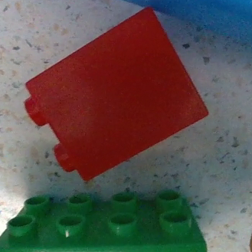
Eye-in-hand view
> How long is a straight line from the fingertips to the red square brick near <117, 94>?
The gap is 0.045 metres.
